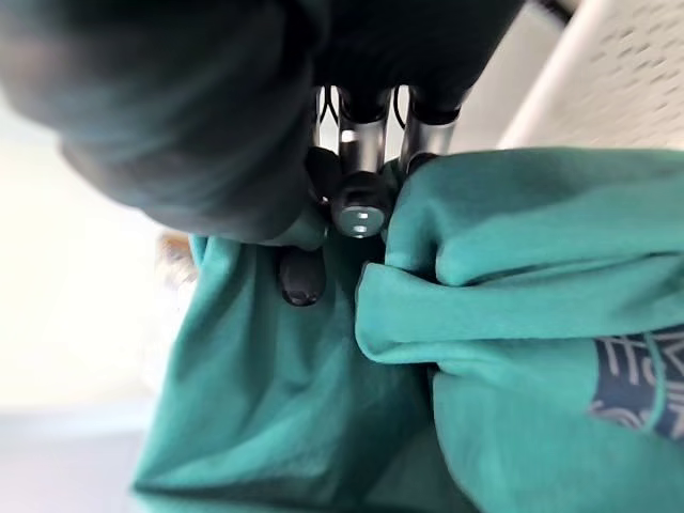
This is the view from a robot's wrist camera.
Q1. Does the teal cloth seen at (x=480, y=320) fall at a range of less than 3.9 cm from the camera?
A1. nope

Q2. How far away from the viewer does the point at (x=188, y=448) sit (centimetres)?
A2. 7.9 cm

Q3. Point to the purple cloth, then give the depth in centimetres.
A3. I can't spot any purple cloth.

